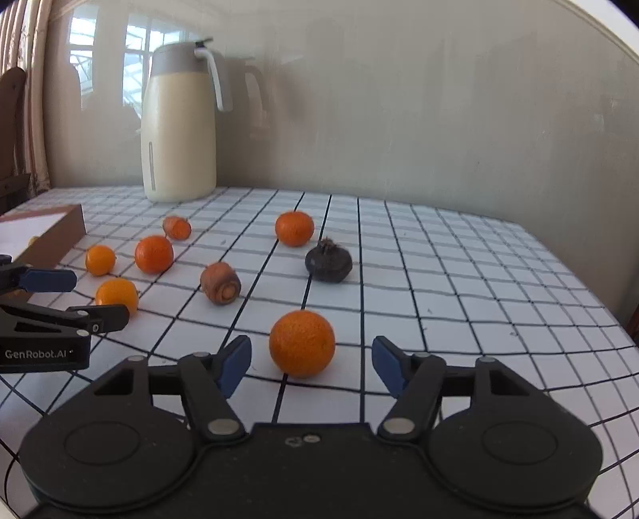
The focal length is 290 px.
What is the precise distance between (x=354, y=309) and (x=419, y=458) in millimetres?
200

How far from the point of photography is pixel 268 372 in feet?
0.593

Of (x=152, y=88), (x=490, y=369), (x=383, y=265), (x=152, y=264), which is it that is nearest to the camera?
(x=490, y=369)

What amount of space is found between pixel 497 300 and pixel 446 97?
39.2cm

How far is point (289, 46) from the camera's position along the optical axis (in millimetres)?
429

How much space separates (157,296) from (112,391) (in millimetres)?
190

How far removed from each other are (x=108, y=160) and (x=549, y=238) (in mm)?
1070

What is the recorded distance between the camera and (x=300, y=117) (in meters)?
0.495

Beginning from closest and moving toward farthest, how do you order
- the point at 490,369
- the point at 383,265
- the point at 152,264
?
1. the point at 490,369
2. the point at 152,264
3. the point at 383,265

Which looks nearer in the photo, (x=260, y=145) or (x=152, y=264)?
(x=152, y=264)

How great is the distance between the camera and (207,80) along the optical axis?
1.292 feet

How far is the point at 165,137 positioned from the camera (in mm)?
395

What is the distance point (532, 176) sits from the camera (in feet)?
1.549

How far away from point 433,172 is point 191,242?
0.441 metres

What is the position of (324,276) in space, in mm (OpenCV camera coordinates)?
(11, 5, 271)

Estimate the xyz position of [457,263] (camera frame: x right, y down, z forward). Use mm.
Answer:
(176, -10, 332)

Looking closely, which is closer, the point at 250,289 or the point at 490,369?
the point at 490,369

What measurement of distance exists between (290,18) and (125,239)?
1.554 feet

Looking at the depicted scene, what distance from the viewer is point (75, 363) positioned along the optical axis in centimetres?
10.8

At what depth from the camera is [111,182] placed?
1.970 ft

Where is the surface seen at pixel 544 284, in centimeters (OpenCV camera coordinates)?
(30.1, 1.6, 29.9)

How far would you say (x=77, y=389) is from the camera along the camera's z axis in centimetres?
14.1

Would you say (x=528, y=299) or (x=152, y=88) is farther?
(x=152, y=88)
